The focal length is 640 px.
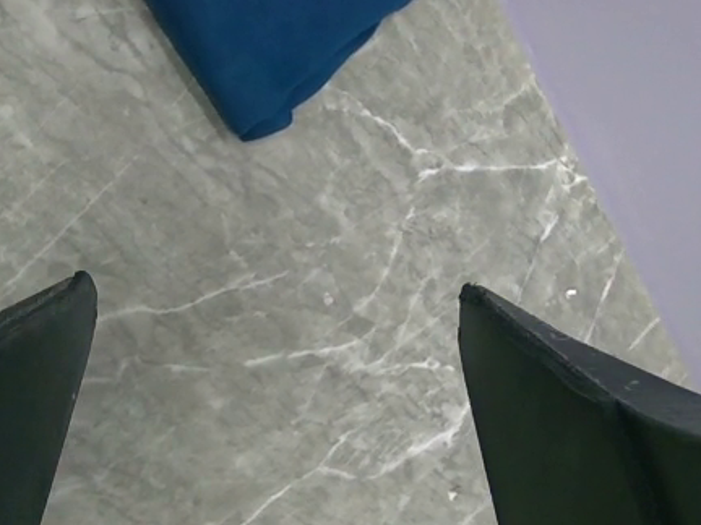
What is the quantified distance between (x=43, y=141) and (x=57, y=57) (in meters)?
0.041

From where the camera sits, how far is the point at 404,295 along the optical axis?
429mm

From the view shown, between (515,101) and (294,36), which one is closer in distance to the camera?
(294,36)

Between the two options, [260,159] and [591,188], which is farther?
[591,188]

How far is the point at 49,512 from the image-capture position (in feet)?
0.945

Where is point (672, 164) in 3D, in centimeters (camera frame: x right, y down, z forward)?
(25.5, -7.9, 51.8)

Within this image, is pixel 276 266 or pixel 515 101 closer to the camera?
pixel 276 266

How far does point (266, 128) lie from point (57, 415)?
0.773ft

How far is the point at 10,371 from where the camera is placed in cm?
10.4

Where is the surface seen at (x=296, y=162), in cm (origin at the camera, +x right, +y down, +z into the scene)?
(-3.2, -5.9, 37.3)

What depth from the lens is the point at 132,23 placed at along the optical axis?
1.009 ft

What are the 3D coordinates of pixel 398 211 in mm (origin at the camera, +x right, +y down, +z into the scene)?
(31, -34, 425)

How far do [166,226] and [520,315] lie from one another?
0.236 m

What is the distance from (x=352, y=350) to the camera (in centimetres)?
40.1

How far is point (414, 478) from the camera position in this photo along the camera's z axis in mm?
436

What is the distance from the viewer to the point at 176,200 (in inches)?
12.79

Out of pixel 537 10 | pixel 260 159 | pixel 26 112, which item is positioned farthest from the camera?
pixel 537 10

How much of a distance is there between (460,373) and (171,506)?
0.730 ft

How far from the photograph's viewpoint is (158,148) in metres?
0.318

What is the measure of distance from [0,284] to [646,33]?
441mm

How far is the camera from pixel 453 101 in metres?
0.458

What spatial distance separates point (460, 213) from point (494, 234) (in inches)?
1.58

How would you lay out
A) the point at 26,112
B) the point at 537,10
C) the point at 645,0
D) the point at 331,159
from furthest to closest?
the point at 537,10 → the point at 645,0 → the point at 331,159 → the point at 26,112
